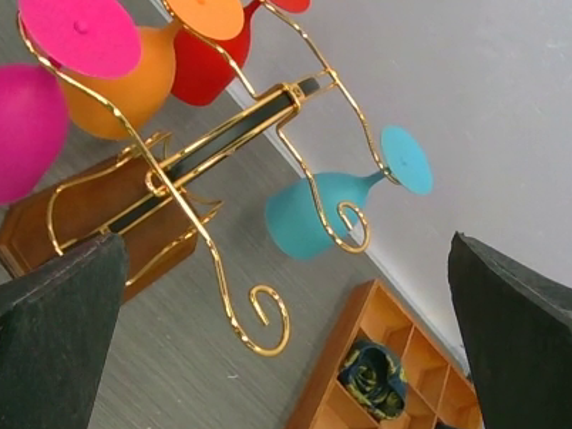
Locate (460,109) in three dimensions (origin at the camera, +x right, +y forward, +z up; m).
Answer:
(0.219, 0.692, 0.132)

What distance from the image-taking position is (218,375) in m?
0.621

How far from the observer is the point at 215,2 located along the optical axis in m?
0.420

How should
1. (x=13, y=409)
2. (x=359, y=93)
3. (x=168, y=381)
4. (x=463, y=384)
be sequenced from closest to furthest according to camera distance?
(x=13, y=409), (x=168, y=381), (x=359, y=93), (x=463, y=384)

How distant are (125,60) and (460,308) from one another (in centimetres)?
26.3

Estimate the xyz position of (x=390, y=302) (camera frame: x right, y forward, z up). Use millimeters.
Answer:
(147, 791, -123)

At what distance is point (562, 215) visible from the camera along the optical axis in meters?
0.715

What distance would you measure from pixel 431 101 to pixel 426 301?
34.4 centimetres

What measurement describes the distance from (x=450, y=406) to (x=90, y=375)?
2.618 ft

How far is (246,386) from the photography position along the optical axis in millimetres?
639

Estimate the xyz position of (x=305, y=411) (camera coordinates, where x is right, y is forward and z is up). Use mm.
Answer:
(22, 646, -222)

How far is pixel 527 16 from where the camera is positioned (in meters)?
0.596

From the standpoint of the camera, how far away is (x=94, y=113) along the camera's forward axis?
469mm

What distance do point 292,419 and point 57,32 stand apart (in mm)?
501

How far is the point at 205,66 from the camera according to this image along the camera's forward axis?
558 millimetres

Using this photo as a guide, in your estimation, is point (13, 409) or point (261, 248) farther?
point (261, 248)

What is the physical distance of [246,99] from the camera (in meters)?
0.818

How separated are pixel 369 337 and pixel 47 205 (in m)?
0.414

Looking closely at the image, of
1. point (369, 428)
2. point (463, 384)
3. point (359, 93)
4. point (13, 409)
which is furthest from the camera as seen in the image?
point (463, 384)

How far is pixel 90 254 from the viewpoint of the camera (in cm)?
12.7

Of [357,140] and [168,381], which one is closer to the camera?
[168,381]

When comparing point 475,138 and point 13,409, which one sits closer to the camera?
point 13,409

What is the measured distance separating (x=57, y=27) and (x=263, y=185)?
47.9cm
